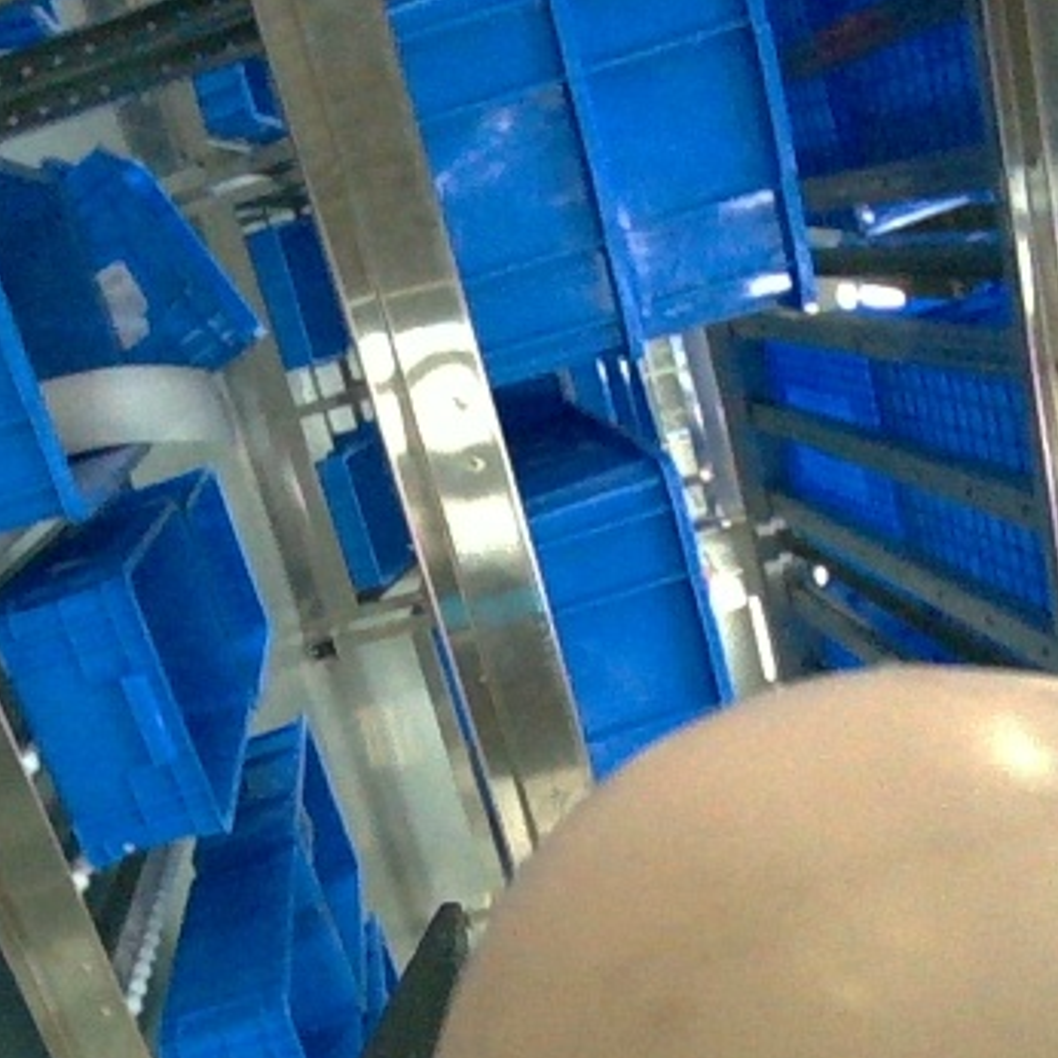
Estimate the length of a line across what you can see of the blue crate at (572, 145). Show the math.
True size ~ 29.9 cm
Edge pixels: (438, 182), (780, 88)
Size in pixels = sqrt((780 - 438)**2 + (182 - 88)**2) = 355 px
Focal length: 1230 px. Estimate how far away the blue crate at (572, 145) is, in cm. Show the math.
Distance from the camera = focal length * true size / size in pixels = 1230 * 29.9 / 355 = 103.6 cm
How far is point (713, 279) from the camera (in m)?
1.092
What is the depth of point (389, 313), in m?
1.068
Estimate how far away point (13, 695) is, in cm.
134.1
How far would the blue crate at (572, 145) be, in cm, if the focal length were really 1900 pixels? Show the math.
Distance from the camera = focal length * true size / size in pixels = 1900 * 29.9 / 355 = 160.0 cm
